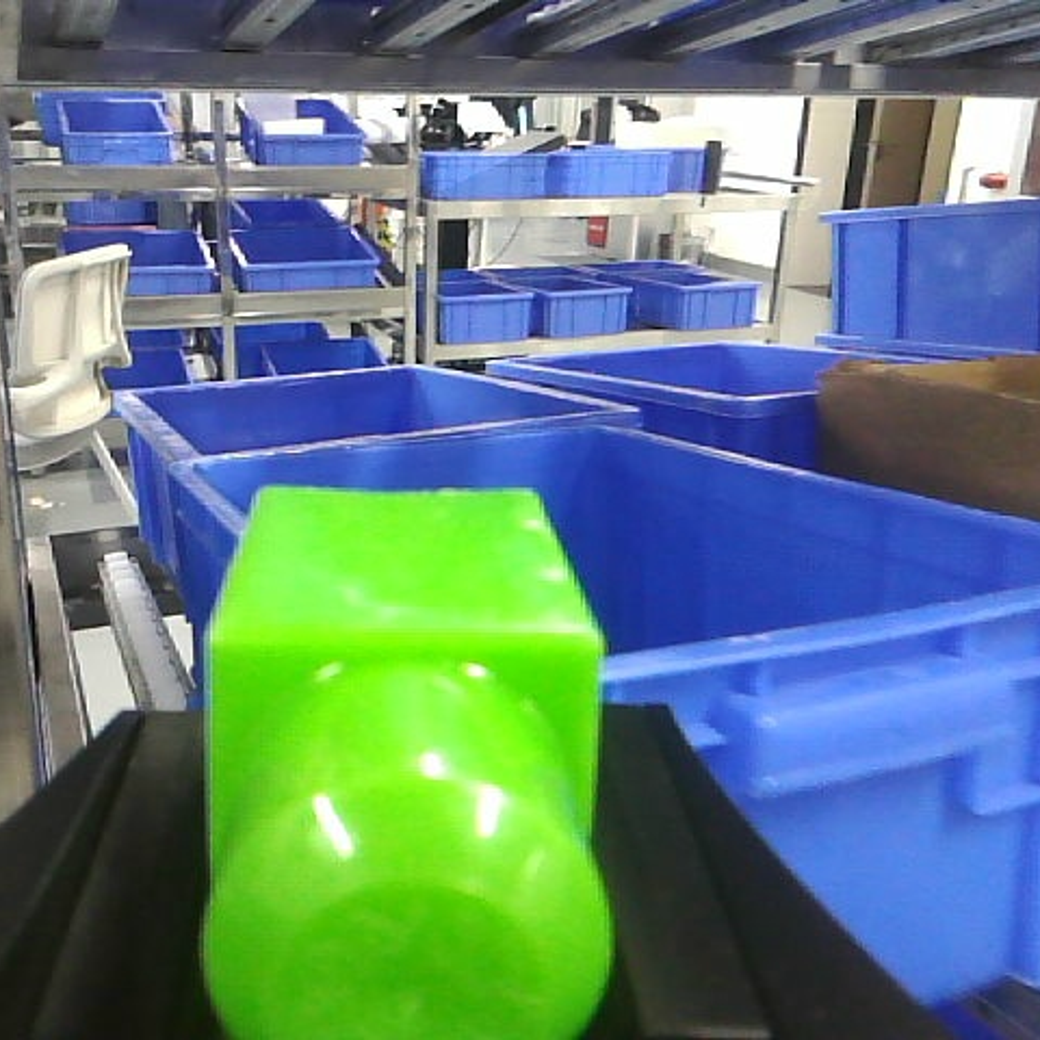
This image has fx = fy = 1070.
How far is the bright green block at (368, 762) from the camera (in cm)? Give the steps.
Physical size ≈ 3.4 cm
Endpoints: (206, 762), (596, 762)
Size in pixels = 596 - 206 = 390 px
Distance = focal length × physical size / size in pixels = 1070 × 3.4 / 390 = 9.3 cm
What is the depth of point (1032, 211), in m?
1.14
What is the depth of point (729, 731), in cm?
33.0
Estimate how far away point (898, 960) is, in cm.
38.2
